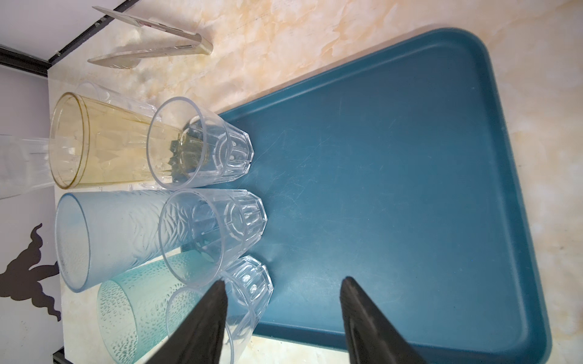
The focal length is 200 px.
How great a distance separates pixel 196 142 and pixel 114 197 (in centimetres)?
9.7

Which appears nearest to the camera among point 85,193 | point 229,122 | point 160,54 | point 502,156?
point 502,156

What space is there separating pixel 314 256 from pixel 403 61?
0.674ft

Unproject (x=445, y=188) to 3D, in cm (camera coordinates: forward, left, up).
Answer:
(17.9, -14.2, -1.3)

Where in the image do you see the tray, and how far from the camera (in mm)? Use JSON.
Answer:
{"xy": [410, 189], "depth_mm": 190}

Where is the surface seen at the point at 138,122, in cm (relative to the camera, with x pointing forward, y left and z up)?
(21.6, 15.2, 4.9)

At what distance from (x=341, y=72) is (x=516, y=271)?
0.710 feet

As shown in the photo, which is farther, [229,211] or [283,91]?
[283,91]

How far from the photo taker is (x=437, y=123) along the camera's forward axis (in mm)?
181

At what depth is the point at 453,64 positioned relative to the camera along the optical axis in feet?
0.576

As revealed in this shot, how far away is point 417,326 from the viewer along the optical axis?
7.45 inches

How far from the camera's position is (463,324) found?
17.5 cm

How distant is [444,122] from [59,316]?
3.103ft

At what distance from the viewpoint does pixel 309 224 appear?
0.759 ft

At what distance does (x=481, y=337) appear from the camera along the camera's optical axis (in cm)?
17.0

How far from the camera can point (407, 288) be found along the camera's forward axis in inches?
7.54

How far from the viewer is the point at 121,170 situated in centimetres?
20.2

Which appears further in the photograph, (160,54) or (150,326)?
(160,54)
